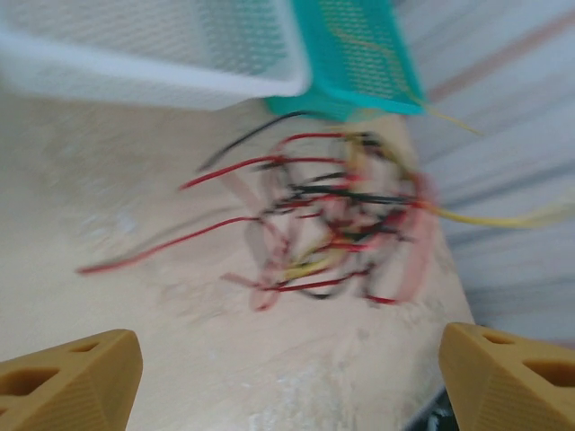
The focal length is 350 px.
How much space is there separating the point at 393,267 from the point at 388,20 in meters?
0.38

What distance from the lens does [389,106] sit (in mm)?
434

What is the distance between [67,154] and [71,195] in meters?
0.03

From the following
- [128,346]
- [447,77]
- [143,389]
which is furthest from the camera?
[447,77]

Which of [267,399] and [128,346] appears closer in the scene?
[128,346]

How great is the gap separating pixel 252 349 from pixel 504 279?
0.56 metres

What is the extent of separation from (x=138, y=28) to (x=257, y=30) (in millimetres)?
118

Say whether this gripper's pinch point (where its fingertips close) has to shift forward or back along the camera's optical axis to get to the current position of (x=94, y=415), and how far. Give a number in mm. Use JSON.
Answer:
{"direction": "back", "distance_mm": 20}

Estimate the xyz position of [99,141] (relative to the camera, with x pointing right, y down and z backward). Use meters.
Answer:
(-0.156, -0.061, -0.293)

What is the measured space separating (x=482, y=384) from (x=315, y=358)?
324 mm

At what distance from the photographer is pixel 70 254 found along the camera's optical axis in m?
0.26

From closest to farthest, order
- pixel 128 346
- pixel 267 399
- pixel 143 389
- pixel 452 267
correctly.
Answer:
pixel 128 346 < pixel 143 389 < pixel 267 399 < pixel 452 267

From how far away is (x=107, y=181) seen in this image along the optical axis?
0.946 ft

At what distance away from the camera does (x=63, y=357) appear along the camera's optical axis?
7.5cm

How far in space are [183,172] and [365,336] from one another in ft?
0.97

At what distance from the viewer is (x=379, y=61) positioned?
550 mm

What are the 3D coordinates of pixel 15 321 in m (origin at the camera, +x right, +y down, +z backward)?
(-0.174, 0.070, -0.224)

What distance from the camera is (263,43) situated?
35.4 cm

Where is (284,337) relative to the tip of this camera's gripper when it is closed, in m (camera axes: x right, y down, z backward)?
(0.000, 0.092, -0.264)

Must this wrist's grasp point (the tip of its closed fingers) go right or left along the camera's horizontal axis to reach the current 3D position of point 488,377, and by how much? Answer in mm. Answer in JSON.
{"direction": "right", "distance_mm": 42}

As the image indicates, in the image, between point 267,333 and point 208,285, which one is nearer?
point 208,285

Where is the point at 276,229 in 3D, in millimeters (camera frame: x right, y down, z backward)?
(-9, 18, -394)

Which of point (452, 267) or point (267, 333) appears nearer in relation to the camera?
point (267, 333)

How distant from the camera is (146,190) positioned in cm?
30.9

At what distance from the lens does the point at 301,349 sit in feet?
1.20

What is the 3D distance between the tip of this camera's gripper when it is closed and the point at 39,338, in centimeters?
21.8

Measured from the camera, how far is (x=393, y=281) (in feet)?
1.68
